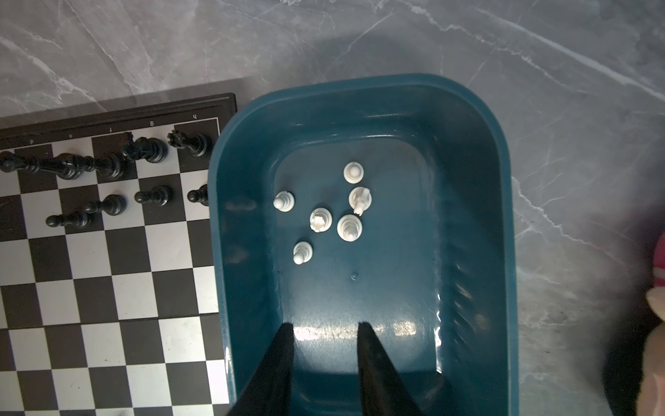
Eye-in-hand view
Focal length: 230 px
Turn the photo upside down with a half-turn. Is the white pawn at 285,201 then to the right or left of the small black pawn at 160,194?
[a] left
[b] right

a

Sweeping your eyes across this photo in one direction, from which side, left or right, should you start so that the small black pawn at 160,194 is seen before the white pawn at 285,201?
[a] right
[b] left

b

